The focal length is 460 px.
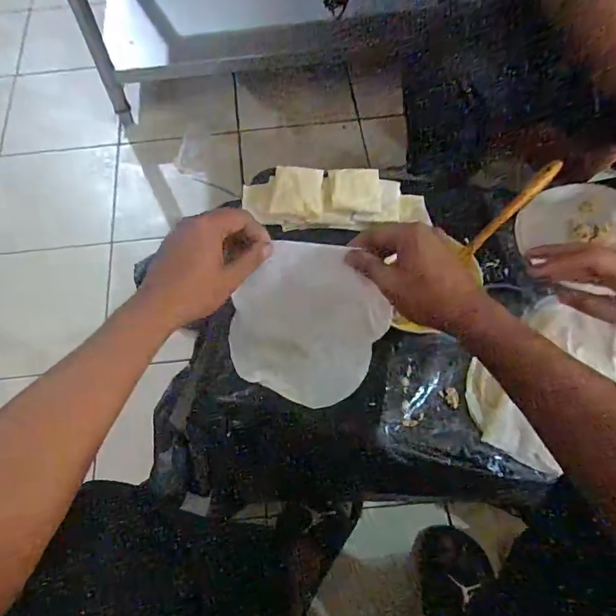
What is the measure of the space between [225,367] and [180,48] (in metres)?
0.912

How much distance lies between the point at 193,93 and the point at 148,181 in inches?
10.55

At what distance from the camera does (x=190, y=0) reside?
1309mm

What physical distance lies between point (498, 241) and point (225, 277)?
1.513 ft

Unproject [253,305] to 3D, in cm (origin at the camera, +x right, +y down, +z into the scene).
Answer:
(-7.3, -0.2, 59.4)

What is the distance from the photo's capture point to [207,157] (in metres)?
1.116

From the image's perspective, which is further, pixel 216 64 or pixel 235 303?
pixel 216 64

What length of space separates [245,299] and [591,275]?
15.66 inches

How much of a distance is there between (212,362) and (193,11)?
1.175 metres

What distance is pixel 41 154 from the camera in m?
1.133

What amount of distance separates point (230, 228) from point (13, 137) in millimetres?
1071

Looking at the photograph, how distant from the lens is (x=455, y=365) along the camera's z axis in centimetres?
59.1

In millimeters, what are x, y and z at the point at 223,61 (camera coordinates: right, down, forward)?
(-212, -600, 1153)

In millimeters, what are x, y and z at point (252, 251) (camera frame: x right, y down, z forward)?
(-53, -51, 426)

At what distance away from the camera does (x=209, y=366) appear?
1.931 ft

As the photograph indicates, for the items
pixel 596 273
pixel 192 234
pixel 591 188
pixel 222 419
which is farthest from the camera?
pixel 591 188

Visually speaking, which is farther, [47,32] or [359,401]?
[47,32]

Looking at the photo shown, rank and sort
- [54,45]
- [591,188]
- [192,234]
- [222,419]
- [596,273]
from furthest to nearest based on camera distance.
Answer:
[54,45]
[591,188]
[222,419]
[596,273]
[192,234]

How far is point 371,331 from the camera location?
61.5cm

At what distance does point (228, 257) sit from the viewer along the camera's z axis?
407 millimetres

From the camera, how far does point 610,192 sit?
0.669m

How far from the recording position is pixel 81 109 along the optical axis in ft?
3.901

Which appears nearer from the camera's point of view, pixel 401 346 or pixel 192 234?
pixel 192 234
